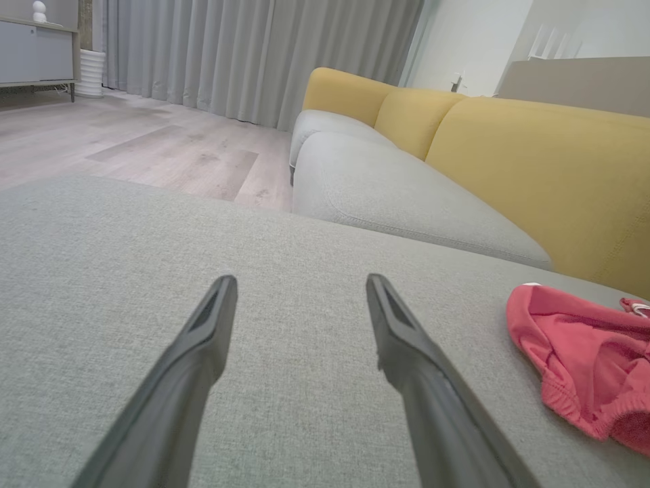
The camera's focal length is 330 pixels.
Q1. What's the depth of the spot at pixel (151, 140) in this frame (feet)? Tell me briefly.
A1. 6.6 feet, roughly.

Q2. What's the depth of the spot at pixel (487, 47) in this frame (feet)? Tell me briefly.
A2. 6.7 feet, roughly.

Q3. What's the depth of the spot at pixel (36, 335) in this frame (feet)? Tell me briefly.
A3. 0.6 feet, roughly.

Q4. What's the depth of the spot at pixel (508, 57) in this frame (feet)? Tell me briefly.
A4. 5.9 feet, roughly.

